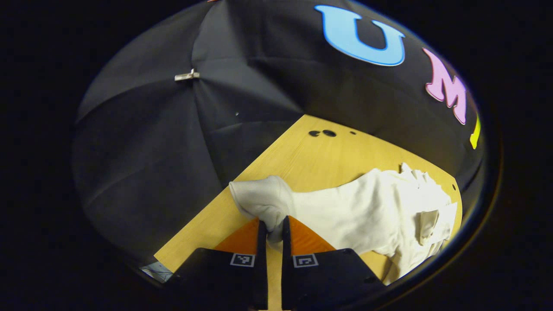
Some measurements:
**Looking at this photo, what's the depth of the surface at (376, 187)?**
24.5 cm

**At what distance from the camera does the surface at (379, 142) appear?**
47.1 cm

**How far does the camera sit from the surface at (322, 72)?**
39.0 cm

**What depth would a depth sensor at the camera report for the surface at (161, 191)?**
40.6 cm

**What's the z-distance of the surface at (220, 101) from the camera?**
48.5 cm

